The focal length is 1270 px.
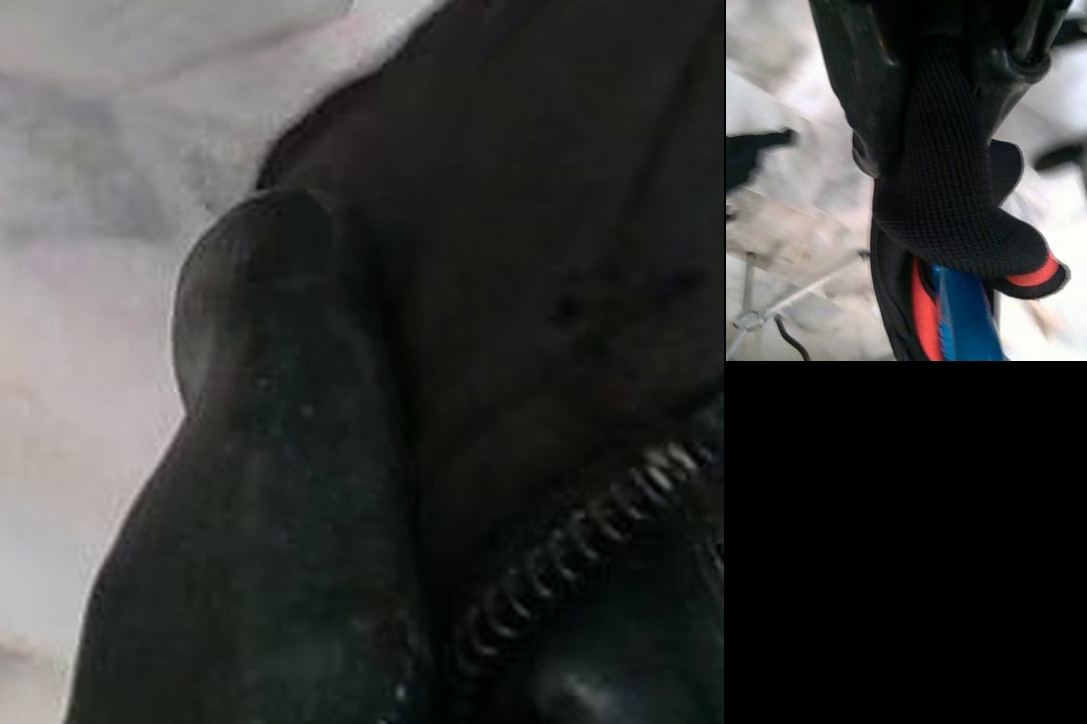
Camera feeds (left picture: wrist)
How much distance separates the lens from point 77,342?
2.504 ft

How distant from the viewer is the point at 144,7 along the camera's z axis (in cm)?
84.3

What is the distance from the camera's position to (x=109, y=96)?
0.819 metres

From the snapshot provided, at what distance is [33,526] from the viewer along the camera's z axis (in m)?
0.728

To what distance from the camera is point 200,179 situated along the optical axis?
0.800 metres

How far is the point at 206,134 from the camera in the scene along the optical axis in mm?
811

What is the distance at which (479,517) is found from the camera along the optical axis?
0.209 feet

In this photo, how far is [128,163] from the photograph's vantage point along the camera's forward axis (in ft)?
2.637
